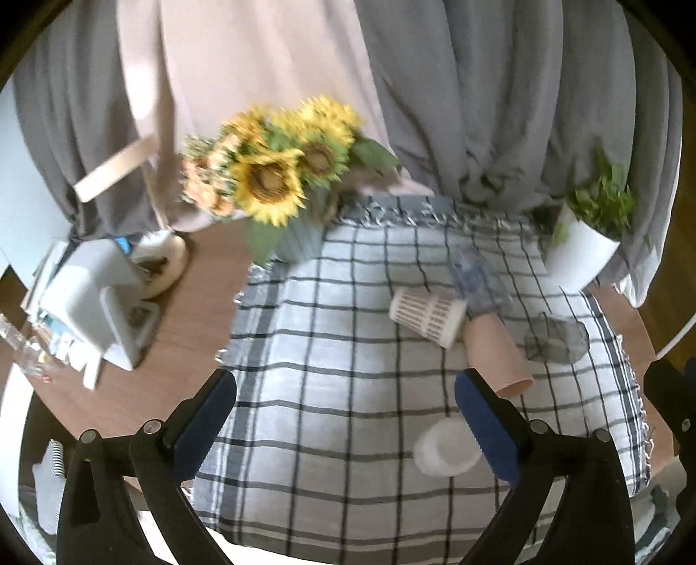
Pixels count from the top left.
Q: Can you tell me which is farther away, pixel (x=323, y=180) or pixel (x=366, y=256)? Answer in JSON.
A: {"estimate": "pixel (x=366, y=256)"}
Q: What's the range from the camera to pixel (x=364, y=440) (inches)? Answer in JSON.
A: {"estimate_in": 10.6}
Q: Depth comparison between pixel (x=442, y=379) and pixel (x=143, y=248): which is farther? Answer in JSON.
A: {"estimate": "pixel (x=143, y=248)"}
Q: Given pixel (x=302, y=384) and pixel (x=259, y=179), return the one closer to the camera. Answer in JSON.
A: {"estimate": "pixel (x=259, y=179)"}
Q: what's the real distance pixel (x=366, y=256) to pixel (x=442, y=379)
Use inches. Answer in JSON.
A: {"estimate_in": 9.8}
